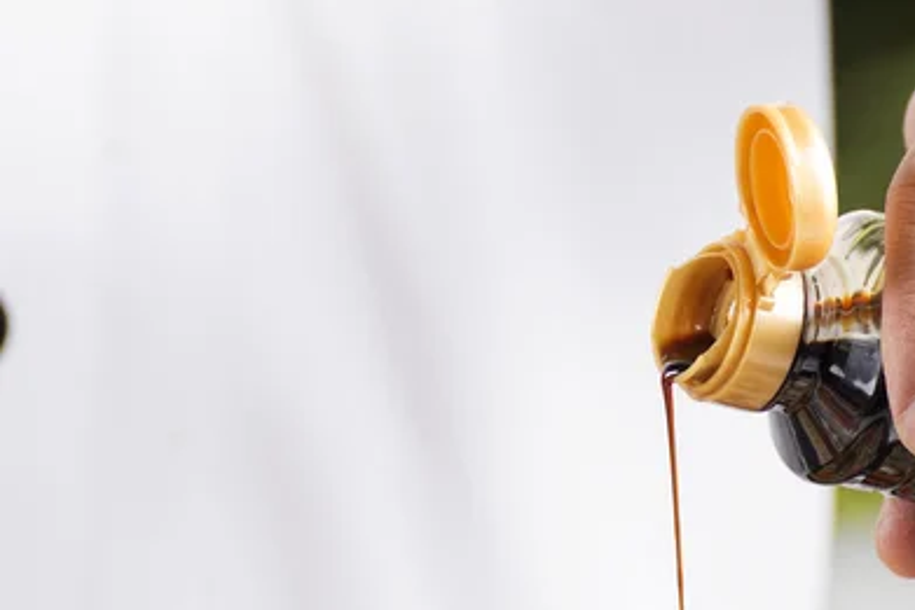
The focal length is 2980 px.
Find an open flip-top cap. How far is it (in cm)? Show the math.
Pixel: (787, 188)
Edges: (771, 108), (803, 269)
Size in pixels = √((803 − 771)² + (269 − 108)²) = 164 px
Actual size ≈ 2.7 cm
Depth = focal length × actual size ÷ size in pixels = 2980 × 2.7 ÷ 164 = 49.1 cm
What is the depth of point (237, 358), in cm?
73.4
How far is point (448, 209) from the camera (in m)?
0.758
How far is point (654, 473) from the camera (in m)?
0.793
